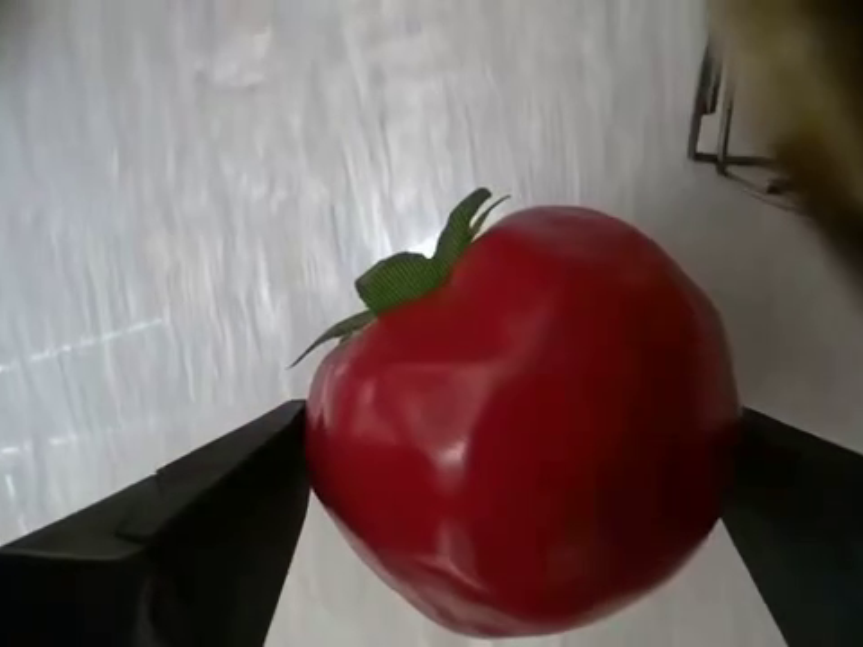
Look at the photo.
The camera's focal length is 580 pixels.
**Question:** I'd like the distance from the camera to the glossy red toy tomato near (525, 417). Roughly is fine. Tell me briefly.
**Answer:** The distance from the camera to the glossy red toy tomato near (525, 417) is 7 cm.

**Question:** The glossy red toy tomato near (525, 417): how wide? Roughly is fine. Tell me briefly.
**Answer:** Edge to edge, the glossy red toy tomato near (525, 417) spans 6 cm.

